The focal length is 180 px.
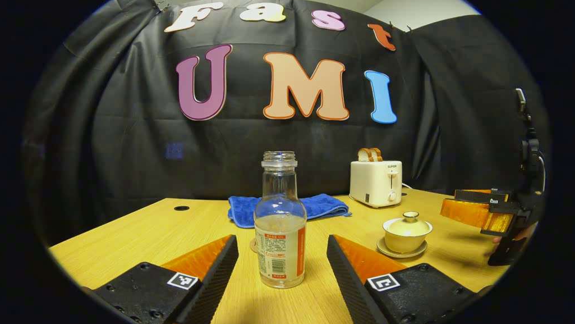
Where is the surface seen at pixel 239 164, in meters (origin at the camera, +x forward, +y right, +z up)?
(0.596, -0.165, -0.011)

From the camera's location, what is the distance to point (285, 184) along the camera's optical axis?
7.40 inches

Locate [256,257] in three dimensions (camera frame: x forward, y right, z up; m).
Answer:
(0.264, -0.052, -0.185)

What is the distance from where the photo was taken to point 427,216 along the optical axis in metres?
0.352

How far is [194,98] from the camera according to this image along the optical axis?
1.822 ft

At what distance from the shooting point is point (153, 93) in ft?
1.769

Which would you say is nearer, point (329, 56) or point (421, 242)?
point (421, 242)

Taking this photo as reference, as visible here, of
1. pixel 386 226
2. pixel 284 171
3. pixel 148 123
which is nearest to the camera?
pixel 284 171

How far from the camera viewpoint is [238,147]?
592 millimetres

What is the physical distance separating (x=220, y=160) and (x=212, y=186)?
0.108 metres

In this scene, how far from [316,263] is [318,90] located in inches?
23.81

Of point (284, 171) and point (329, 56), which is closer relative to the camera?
point (284, 171)

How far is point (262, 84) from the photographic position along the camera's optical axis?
582 millimetres

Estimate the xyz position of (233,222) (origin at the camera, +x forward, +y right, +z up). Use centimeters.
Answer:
(42.0, -13.7, -17.4)

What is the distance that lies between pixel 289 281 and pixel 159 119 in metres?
0.722

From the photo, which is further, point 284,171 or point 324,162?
point 324,162

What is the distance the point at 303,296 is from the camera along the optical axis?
161 millimetres

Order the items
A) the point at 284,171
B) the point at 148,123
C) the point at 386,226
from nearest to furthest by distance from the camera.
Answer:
the point at 284,171, the point at 386,226, the point at 148,123

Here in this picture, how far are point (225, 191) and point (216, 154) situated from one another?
15.3 cm

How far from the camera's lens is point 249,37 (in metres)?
0.564

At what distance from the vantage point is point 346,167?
633 mm

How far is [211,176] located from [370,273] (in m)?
0.601

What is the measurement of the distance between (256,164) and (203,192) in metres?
0.232
